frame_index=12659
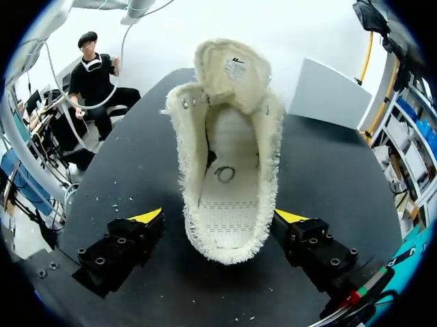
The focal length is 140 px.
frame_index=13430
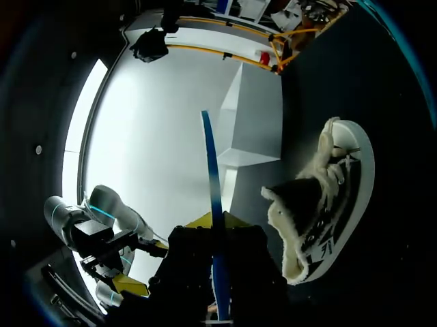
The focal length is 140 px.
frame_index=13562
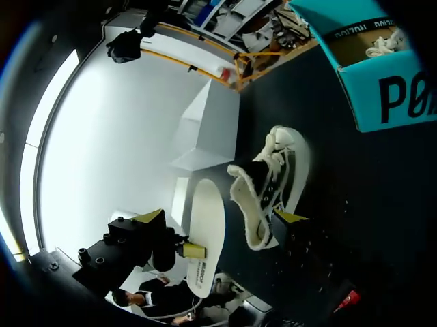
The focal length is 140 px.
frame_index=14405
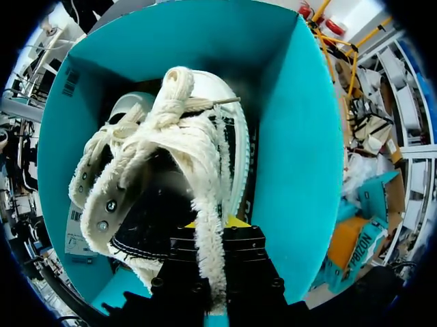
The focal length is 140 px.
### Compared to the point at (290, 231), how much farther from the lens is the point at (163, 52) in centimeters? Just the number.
4.0

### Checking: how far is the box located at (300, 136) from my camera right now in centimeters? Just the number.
10.1

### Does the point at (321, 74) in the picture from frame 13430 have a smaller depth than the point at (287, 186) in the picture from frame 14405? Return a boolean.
false

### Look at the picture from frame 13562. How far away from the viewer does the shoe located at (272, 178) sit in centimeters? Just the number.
22.5

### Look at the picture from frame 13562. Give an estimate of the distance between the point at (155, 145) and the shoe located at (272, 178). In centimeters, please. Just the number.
152.4

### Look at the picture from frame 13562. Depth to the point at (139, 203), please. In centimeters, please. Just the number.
135.4

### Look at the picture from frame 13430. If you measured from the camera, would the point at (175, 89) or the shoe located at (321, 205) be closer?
shoe located at (321, 205)

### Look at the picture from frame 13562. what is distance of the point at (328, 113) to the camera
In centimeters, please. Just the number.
21.8

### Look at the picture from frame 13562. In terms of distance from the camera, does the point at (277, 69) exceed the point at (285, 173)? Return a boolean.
true

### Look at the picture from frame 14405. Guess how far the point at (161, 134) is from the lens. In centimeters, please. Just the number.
8.5

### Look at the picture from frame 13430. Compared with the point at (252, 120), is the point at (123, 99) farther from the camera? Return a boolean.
true

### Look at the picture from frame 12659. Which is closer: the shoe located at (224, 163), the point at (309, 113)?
shoe located at (224, 163)

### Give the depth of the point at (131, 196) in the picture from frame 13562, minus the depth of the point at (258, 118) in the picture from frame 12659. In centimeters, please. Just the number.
117.9

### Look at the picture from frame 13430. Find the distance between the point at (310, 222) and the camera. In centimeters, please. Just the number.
11.3

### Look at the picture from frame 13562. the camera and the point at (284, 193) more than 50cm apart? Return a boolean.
false

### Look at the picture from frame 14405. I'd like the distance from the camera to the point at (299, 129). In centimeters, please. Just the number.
10.1

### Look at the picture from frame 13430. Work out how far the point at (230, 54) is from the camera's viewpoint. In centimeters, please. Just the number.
105.9

